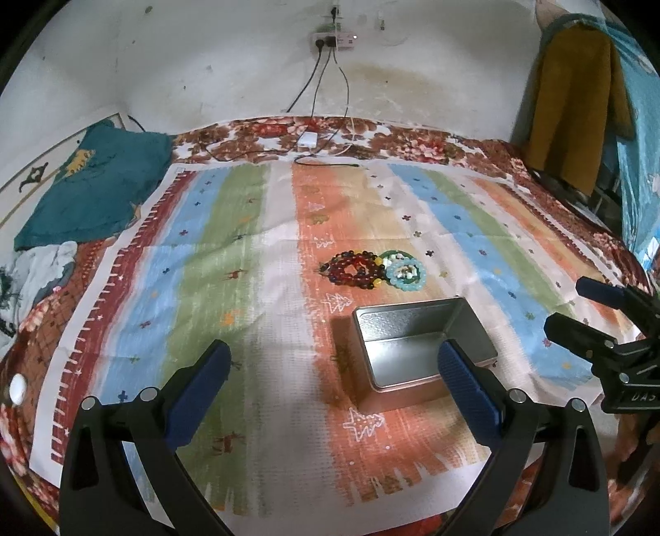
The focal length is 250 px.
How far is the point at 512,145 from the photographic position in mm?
996

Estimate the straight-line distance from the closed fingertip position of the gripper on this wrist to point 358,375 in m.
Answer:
0.13

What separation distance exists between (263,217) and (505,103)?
1.45m

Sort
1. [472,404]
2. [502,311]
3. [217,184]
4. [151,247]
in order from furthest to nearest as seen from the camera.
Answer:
[217,184] → [151,247] → [502,311] → [472,404]

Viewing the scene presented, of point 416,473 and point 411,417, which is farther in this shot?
point 411,417

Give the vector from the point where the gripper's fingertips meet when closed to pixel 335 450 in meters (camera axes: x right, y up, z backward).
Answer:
(0.002, -0.132, -0.065)

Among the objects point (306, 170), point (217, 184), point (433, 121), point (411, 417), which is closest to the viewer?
point (411, 417)

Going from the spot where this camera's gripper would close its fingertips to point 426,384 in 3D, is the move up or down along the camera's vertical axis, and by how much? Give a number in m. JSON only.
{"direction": "down", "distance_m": 0.065}

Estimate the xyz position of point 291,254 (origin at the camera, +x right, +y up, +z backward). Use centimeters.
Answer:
(-7.0, 3.0, -41.0)

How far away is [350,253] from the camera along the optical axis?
1.383 feet

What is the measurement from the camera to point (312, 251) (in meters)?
0.42

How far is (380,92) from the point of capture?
90.4 centimetres

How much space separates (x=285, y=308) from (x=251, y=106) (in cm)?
97.2

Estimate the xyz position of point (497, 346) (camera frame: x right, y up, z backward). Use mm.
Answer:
(230, -105, -294)

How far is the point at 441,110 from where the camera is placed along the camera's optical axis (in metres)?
0.98

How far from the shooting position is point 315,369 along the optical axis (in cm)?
26.5

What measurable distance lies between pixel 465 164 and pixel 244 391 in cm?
111.7

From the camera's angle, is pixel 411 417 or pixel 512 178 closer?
pixel 411 417

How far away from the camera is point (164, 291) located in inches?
12.67

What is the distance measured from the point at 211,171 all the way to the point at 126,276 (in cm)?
44.7

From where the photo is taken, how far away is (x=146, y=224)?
0.45 metres

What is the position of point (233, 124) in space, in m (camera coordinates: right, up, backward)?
(-0.424, 0.619, -0.870)

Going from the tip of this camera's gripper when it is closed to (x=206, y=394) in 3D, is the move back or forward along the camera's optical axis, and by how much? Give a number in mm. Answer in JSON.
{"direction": "back", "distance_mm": 51}

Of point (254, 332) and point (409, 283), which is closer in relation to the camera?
point (254, 332)

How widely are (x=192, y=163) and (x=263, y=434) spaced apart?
817 mm

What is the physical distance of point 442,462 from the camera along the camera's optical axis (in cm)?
16.6

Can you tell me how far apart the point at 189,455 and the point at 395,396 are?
20.9 centimetres
